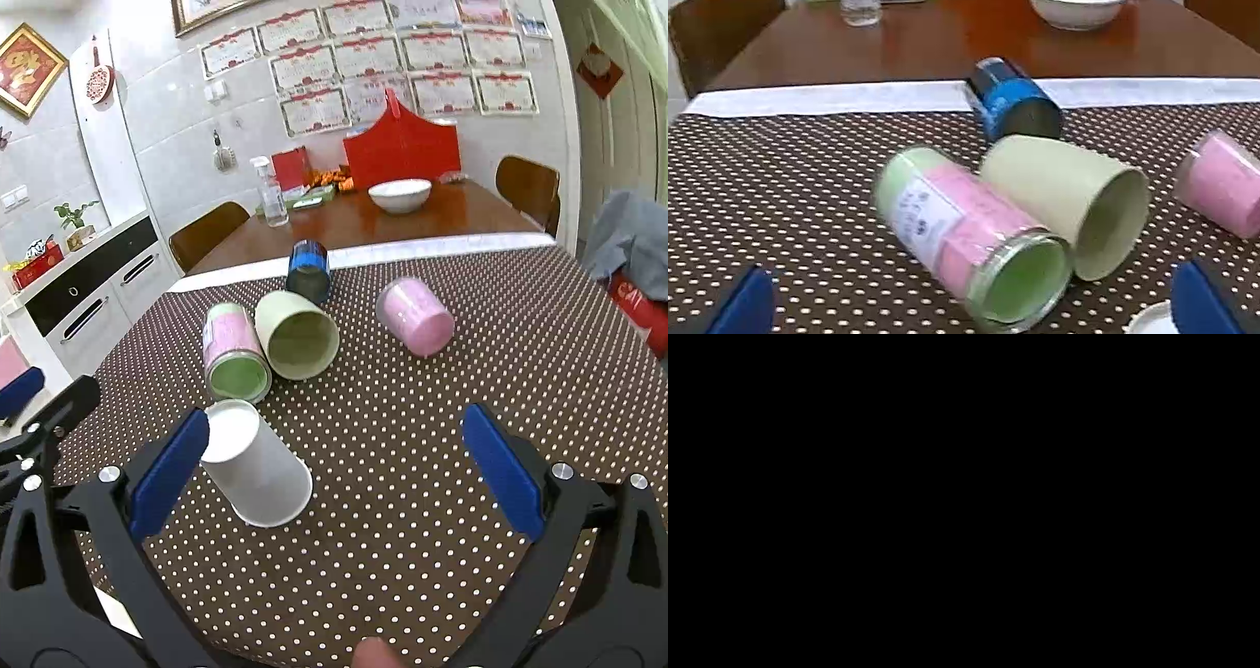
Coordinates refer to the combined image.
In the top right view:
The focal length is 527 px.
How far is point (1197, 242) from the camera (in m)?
0.366
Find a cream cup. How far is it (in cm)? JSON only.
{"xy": [1073, 200], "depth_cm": 31.1}
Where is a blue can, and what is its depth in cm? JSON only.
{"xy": [1013, 102], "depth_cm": 45.2}
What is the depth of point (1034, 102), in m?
0.451
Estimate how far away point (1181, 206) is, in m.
0.410
